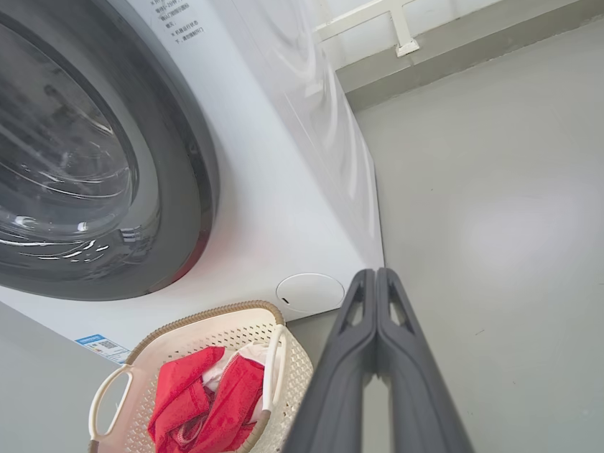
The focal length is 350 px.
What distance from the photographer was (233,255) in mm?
540

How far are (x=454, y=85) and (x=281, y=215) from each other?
88.1 centimetres

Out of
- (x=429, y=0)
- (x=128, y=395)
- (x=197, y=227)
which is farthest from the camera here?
(x=429, y=0)

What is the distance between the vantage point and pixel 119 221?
523mm

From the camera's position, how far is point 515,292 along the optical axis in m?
0.494

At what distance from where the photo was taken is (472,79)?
1039 millimetres

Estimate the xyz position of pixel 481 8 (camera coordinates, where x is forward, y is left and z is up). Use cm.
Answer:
(121.5, -64.0, 78.8)

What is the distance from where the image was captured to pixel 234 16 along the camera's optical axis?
0.367 m

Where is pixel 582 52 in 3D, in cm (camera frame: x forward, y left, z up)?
(86.6, -76.0, 48.3)

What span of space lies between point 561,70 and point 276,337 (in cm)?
99.2

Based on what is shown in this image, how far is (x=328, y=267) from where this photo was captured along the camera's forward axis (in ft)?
1.782

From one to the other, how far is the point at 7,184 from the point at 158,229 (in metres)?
0.229

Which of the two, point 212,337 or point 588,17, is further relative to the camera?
point 588,17

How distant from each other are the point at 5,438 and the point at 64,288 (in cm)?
62.1

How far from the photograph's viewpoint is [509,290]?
503 millimetres

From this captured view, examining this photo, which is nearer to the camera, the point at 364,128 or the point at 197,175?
the point at 197,175

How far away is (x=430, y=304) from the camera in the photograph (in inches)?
21.99

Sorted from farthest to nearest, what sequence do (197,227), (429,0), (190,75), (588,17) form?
(429,0), (588,17), (197,227), (190,75)

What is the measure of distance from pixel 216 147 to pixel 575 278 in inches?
20.74

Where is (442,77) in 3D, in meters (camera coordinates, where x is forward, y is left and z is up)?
(1.121, -0.456, 0.488)

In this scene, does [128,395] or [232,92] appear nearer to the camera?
[232,92]

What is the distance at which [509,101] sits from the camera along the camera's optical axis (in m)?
0.865

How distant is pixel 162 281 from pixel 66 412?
563mm
